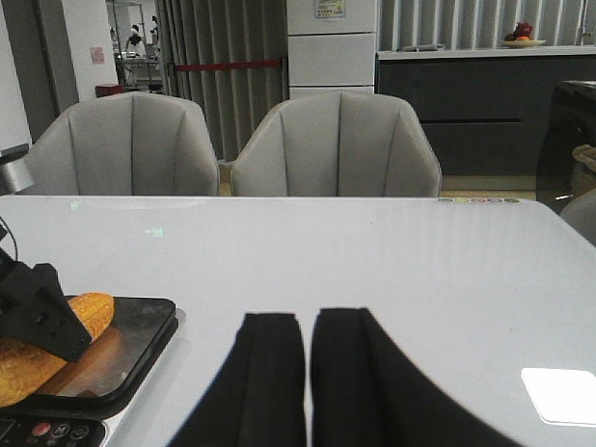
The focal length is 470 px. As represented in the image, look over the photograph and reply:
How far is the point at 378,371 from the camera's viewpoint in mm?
90

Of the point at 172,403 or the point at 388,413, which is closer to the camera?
the point at 388,413

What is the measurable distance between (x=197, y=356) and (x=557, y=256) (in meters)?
0.479

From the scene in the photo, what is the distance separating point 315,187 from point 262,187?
0.136 meters

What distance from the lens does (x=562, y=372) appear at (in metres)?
0.418

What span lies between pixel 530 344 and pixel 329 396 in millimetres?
433

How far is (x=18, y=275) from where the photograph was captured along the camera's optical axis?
0.316 m

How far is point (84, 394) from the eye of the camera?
0.351m

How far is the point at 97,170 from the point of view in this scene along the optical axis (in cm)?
121.4

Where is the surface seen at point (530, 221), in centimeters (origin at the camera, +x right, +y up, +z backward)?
(36.4, 0.4, -74.9)

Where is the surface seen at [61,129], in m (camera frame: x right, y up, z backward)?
(-0.586, 0.233, -1.179)

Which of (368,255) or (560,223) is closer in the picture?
(368,255)

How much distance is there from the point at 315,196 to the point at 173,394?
32.43 inches

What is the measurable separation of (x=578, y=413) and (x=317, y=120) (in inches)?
35.94

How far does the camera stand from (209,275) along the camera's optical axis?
60.6cm

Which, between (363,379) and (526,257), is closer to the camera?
(363,379)

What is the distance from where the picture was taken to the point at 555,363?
1.408 feet

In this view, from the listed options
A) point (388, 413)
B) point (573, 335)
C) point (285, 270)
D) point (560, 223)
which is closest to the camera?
point (388, 413)

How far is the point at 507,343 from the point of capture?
1.504 ft

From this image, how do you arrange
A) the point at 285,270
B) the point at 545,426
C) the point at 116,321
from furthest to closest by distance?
the point at 285,270, the point at 116,321, the point at 545,426

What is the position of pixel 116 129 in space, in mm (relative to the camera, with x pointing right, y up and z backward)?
(-467, 242, -1221)

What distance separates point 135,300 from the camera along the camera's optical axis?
0.474 m

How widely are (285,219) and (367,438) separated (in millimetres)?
715
